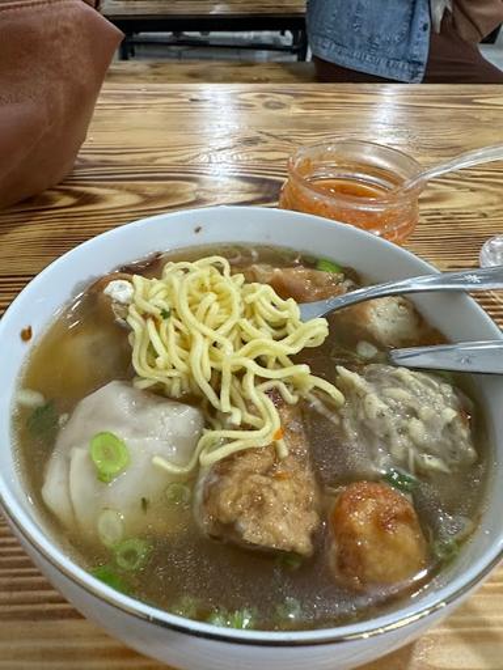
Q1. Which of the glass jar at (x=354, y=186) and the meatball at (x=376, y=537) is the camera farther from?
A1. the glass jar

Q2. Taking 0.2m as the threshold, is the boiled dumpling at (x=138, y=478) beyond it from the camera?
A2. yes

